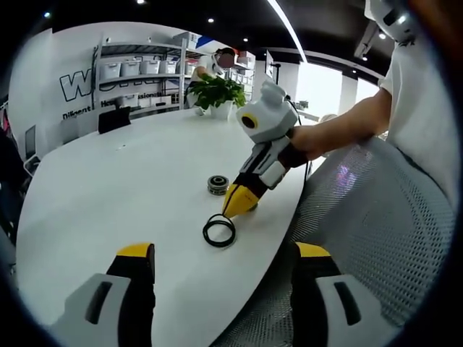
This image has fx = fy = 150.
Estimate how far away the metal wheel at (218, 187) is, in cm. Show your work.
True size ≈ 4.0 cm
Endpoints: (218, 175), (218, 195)
Apparent size = 195 - 175 = 20 px
Depth = focal length * true size / apparent size = 150 * 4.0 / 20 = 30.0 cm
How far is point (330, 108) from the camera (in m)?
4.241
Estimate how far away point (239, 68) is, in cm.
386.2
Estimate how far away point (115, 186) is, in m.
0.274
